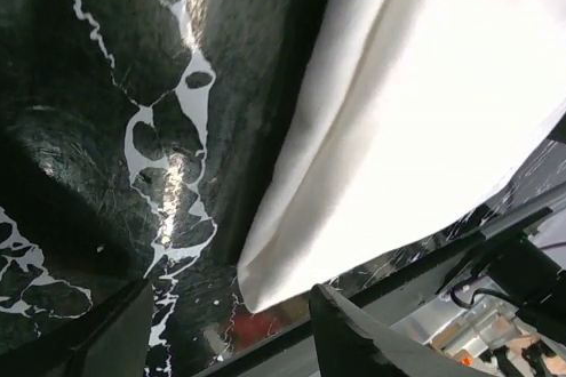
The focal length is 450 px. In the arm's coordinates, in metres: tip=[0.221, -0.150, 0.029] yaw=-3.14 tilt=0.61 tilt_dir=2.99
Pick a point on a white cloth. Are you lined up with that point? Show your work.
White cloth: pixel (449, 62)
Spot straight below the gripper: (195, 244)
Offset right in the picture ≈ 0.082 m
Offset up in the picture ≈ 0.054 m
Picture right, in the arm's axes = (cos(yaw), sin(yaw)) = (cos(-3.14), sin(-3.14)) = (-1.000, -0.002)
Picture up, in the arm's axes = (-sin(yaw), cos(yaw)) = (0.002, -1.000)
Move = offset right × picture right + offset up × picture up = 0.082 × (-1.000, -0.002) + 0.054 × (0.002, -1.000) = (-0.082, -0.054) m
New position = tip + move = (0.221, -0.150) + (-0.082, -0.054) = (0.139, -0.204) m
Distance to move = √((-0.082)² + (-0.054)²) = 0.098 m
Lined up (within 0.02 m)? 0.098 ≥ 0.02, so no
